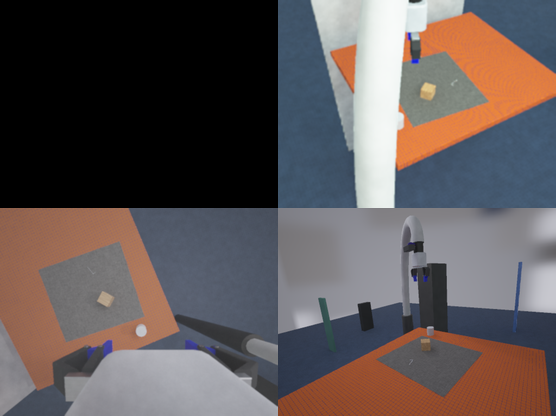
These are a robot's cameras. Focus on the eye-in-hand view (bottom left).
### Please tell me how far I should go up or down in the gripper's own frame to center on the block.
7.0 centimetres up

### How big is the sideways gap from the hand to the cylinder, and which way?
0.8 centimetres to the left

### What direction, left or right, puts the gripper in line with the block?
left

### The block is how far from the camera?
~39.9 centimetres

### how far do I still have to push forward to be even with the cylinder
~25.7 centimetres

